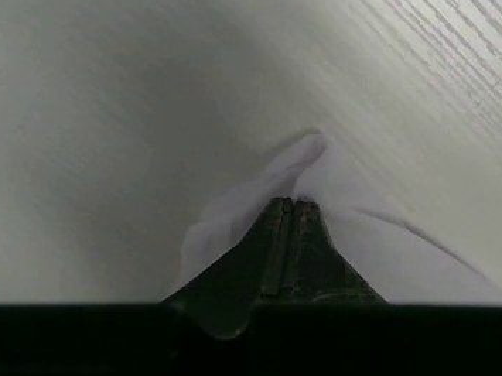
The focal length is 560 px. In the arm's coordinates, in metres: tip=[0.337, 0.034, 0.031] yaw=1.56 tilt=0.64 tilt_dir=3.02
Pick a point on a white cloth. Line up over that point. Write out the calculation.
White cloth: at (402, 262)
Spot straight below the gripper: (292, 191)
Error right in the picture ≈ 0.035 m
Error up in the picture ≈ -0.026 m
Picture right, in the arm's axes = (cos(yaw), sin(yaw)) = (cos(1.56), sin(1.56)) = (0.011, 1.000)
Picture up, in the arm's axes = (-sin(yaw), cos(yaw)) = (-1.000, 0.011)
Move = error right · picture right + error up · picture up = 0.035 · (0.011, 1.000) + (-0.026) · (-1.000, 0.011) = (0.026, 0.035) m
Target = tip + move = (0.337, 0.034) + (0.026, 0.035) = (0.363, 0.069) m
Distance to move = √(0.026² + 0.035²) = 0.044 m
Lined up already (within 0.02 m)? 0.044 ≥ 0.02, so no
